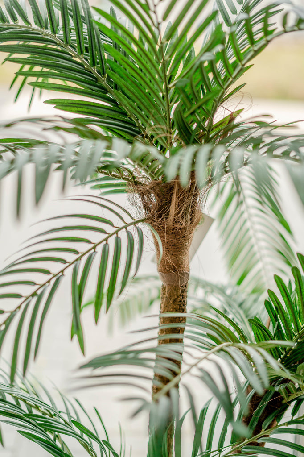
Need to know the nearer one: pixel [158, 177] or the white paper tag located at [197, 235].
pixel [158, 177]

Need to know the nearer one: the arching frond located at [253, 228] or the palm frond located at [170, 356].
the palm frond

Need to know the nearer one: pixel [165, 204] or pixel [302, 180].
pixel [302, 180]

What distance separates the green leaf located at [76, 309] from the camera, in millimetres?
850 mm

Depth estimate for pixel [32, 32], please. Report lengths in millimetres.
939 mm

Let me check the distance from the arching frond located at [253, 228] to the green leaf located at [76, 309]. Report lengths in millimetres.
575 mm

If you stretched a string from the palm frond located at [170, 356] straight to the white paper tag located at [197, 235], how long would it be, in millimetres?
332 mm

